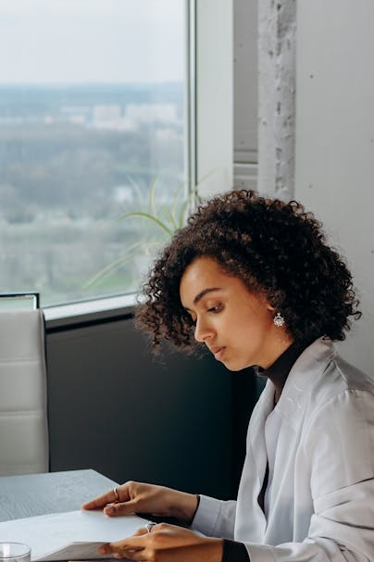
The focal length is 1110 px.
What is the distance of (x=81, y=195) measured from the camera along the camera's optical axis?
4.31m

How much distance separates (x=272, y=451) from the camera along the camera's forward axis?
205 cm

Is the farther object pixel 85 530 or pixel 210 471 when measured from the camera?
pixel 210 471

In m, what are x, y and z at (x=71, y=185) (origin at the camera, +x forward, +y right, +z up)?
(4.28, -0.45, 0.37)

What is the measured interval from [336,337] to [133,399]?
231 centimetres

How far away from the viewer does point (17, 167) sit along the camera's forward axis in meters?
4.10

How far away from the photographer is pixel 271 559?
5.47 feet

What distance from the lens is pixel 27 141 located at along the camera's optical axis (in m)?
4.12

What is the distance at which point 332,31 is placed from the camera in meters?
3.97

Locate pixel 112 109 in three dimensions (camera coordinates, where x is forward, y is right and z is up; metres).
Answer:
(4.38, -0.30, 0.68)

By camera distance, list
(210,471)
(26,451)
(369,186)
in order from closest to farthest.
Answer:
(26,451) < (369,186) < (210,471)

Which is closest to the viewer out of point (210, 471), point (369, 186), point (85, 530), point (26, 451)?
point (85, 530)

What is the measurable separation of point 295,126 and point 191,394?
3.77 feet

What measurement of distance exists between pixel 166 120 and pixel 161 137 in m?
0.07

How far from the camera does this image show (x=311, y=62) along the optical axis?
4082 millimetres

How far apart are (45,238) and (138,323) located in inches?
75.7

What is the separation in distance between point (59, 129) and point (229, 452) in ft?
4.93

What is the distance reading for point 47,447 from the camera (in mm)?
3033

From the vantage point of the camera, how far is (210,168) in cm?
458

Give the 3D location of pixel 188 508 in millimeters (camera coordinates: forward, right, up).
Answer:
(2107, 2, -431)

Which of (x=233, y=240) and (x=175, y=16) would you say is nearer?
(x=233, y=240)

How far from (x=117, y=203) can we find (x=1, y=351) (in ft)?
4.96

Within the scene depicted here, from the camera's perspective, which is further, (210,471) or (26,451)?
(210,471)
